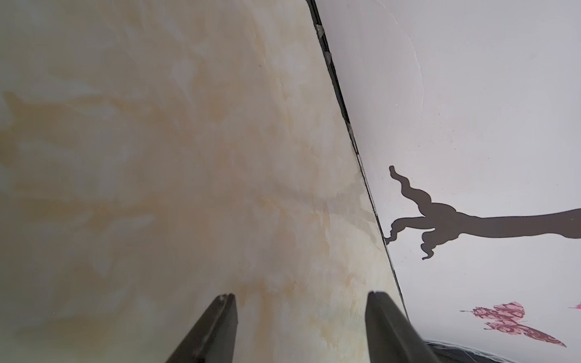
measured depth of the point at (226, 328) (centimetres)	8.8
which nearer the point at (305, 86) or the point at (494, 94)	point at (305, 86)
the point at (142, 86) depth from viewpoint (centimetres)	11.2
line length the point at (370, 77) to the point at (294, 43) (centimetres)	11.9
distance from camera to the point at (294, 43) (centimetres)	20.1
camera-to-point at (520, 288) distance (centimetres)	49.5
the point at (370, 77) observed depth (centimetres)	28.5
